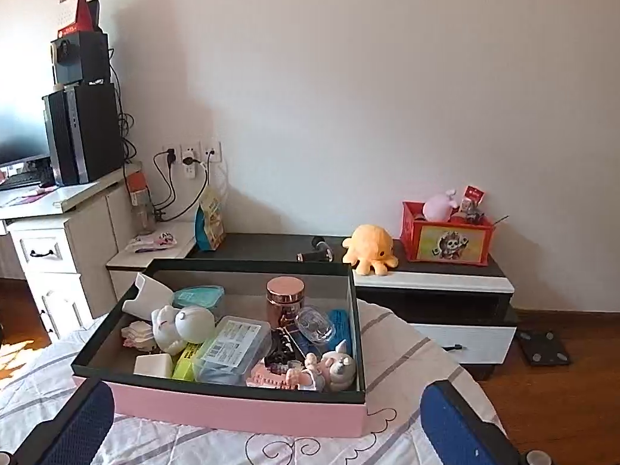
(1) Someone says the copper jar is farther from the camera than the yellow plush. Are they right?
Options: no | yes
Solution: no
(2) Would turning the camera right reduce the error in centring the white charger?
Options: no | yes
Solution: no
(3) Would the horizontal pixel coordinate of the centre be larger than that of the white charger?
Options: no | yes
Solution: yes
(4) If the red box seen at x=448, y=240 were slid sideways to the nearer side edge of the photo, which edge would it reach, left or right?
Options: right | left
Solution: right
